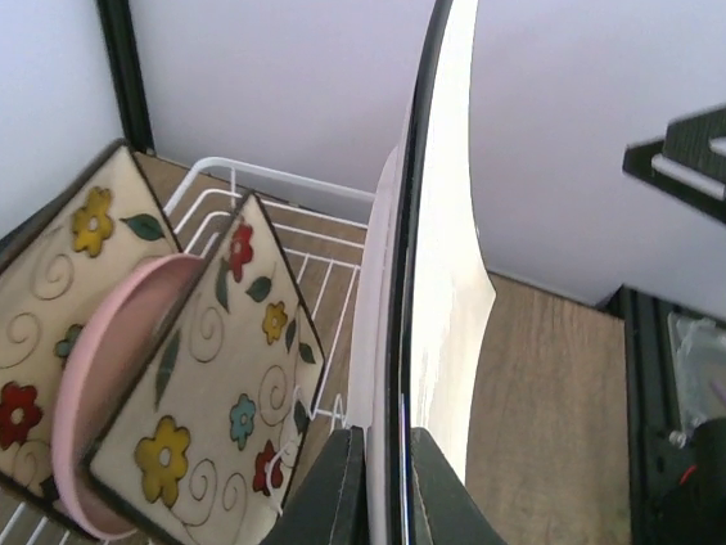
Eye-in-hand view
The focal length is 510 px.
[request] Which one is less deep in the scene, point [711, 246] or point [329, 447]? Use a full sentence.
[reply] Of point [329, 447] and point [711, 246], the one nearer the lens is point [329, 447].
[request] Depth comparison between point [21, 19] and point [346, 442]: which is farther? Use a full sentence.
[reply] Comparing point [346, 442] and point [21, 19], the more distant object is point [21, 19].
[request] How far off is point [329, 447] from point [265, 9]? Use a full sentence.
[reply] From point [265, 9] to point [329, 447] it is 0.612 m.
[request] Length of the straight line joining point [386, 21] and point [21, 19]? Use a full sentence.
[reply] As the crow flies, point [386, 21] to point [21, 19] is 0.385 m.
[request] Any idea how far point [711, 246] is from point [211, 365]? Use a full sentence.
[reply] Point [711, 246] and point [211, 365] are 0.596 m apart.
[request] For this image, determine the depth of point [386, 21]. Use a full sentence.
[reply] Point [386, 21] lies at roughly 0.550 m from the camera.
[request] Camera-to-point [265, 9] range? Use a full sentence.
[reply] Point [265, 9] is at a depth of 0.585 m.
